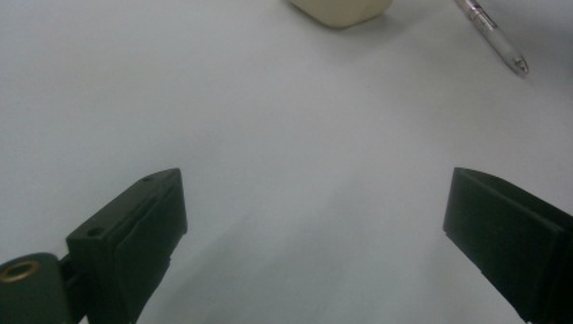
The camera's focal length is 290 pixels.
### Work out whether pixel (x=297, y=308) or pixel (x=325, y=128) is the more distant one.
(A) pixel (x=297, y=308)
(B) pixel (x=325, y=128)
B

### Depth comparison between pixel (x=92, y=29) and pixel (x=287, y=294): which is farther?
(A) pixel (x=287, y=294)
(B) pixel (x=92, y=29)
B

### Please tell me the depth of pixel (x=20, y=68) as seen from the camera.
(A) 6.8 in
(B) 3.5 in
A

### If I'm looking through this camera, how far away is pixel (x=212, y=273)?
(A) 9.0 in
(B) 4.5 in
B

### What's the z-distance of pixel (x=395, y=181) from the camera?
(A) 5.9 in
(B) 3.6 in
A

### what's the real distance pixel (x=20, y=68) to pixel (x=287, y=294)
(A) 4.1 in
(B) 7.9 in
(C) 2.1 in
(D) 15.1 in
B

